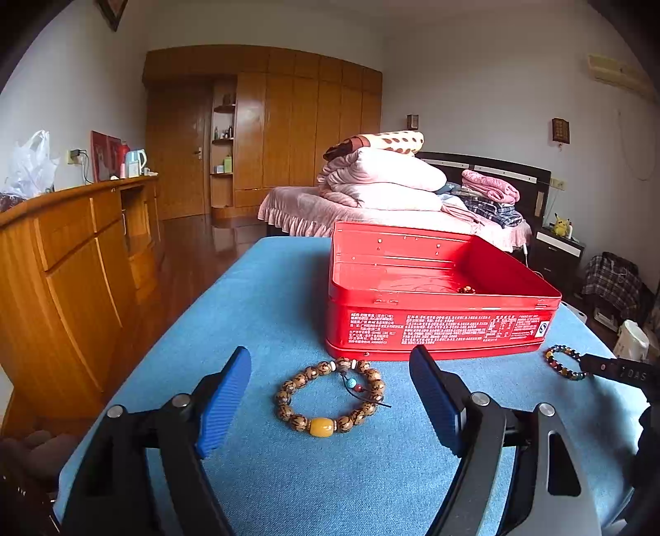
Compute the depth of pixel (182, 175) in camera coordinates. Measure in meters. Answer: 2.99
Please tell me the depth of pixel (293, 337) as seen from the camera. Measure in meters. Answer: 0.23
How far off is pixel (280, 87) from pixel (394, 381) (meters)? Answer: 3.75
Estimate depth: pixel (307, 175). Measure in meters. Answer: 3.40
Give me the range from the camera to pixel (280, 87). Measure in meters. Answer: 2.66
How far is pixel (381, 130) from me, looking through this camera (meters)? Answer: 3.53
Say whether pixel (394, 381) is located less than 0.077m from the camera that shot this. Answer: no
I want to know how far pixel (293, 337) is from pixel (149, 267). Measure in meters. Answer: 1.49
